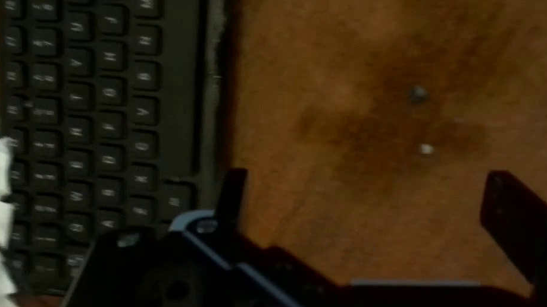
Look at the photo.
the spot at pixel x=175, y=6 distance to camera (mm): 215
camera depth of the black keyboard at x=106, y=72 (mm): 231
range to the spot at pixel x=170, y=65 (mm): 221
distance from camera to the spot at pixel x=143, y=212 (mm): 238
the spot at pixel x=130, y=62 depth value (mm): 226
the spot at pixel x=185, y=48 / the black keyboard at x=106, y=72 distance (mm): 47
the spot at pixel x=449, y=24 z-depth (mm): 211
